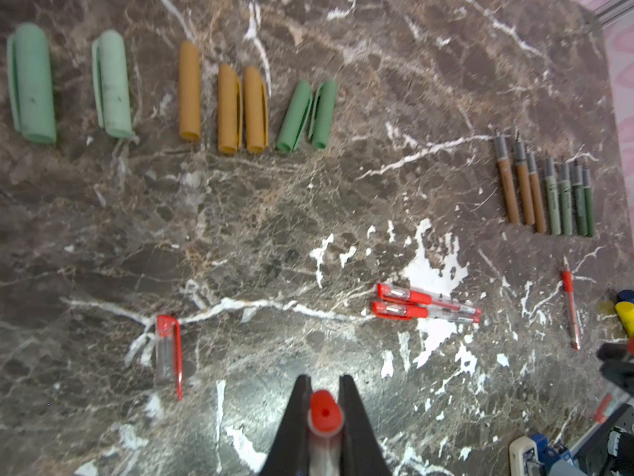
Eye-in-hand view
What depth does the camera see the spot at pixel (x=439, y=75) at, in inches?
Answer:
~12.2 inches
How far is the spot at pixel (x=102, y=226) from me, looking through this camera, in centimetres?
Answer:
~16.4 centimetres
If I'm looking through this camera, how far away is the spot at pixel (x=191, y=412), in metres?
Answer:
~0.177 metres
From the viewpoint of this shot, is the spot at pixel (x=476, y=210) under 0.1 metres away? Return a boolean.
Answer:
False
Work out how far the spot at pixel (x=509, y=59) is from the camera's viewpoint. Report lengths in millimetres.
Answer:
~384 millimetres
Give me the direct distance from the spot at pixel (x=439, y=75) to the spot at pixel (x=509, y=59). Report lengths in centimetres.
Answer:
~17.0 centimetres
